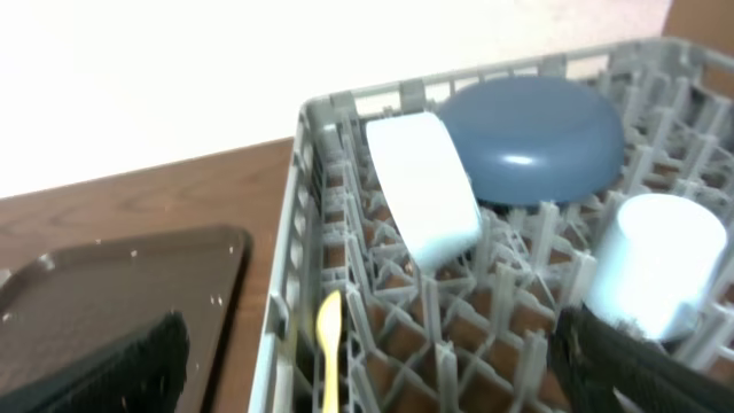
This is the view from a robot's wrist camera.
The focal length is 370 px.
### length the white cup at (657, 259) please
Around 9.3 centimetres long.

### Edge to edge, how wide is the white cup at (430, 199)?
It measures about 5.4 centimetres.

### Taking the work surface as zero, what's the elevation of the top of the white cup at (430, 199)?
Its top is 18.1 centimetres up.

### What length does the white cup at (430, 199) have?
My estimate is 10.2 centimetres.

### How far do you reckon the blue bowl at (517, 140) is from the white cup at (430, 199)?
I get 16.0 centimetres.

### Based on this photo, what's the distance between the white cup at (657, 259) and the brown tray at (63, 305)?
Roughly 56.2 centimetres in a straight line.

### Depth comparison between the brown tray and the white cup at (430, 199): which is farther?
The brown tray is farther.

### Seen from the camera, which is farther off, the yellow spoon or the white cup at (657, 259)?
The yellow spoon sits farther back.

